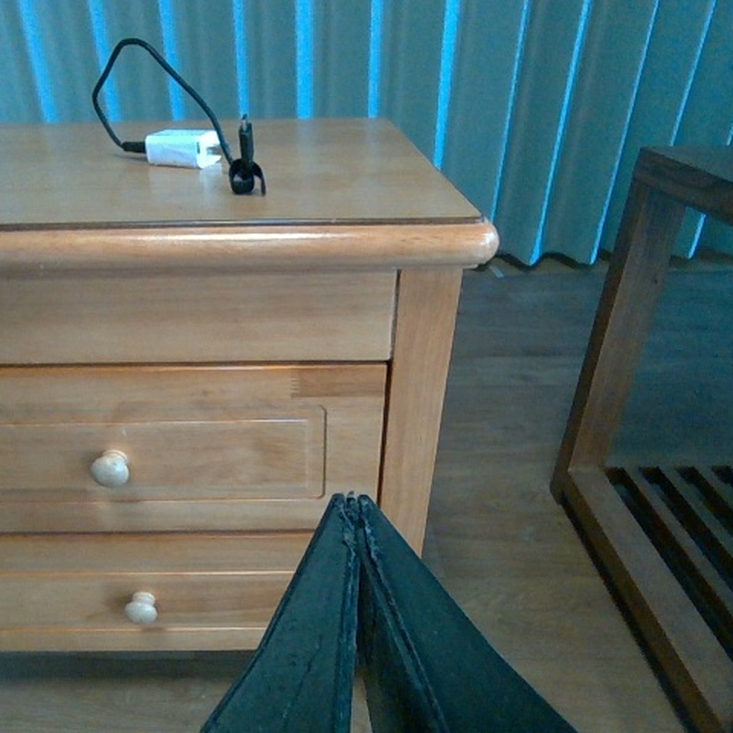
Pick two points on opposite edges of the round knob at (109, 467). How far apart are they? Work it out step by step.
Physical size ≈ 2.6 cm
Opposite edges: (109, 449), (109, 487)
Apparent size = 487 - 449 = 38 px
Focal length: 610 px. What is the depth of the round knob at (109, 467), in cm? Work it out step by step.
Distance = focal length · physical size / apparent size = 610 · 2.6 / 38 = 41.7 cm
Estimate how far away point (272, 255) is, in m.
0.34
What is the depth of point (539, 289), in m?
1.48
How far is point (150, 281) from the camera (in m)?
0.36
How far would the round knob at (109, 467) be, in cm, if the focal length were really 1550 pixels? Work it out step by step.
Distance = focal length · physical size / apparent size = 1550 · 2.6 / 38 = 106.1 cm
